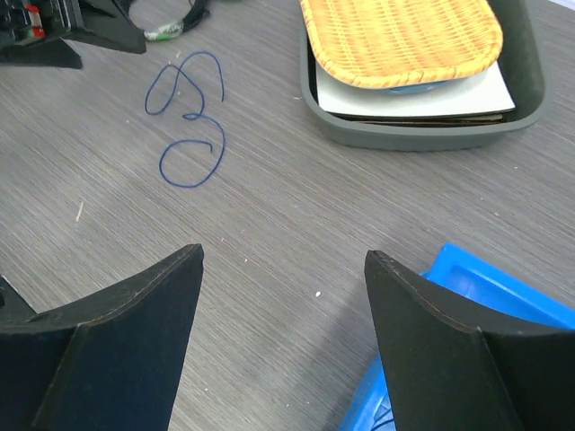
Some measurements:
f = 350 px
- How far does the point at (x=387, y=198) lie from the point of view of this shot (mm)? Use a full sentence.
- Along the camera's viewing axis, the point at (x=387, y=198) is 378 millimetres out.
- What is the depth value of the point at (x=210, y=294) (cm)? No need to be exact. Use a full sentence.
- The point at (x=210, y=294) appears at a camera distance of 35 centimetres.
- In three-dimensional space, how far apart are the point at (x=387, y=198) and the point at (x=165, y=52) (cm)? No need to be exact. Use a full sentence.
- The point at (x=387, y=198) and the point at (x=165, y=52) sit about 35 centimetres from each other.
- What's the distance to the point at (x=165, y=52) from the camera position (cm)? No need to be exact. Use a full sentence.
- The point at (x=165, y=52) appears at a camera distance of 47 centimetres.
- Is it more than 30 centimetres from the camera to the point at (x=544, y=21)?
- Yes.
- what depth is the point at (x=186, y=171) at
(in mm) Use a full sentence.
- Along the camera's viewing axis, the point at (x=186, y=171) is 404 millimetres out.
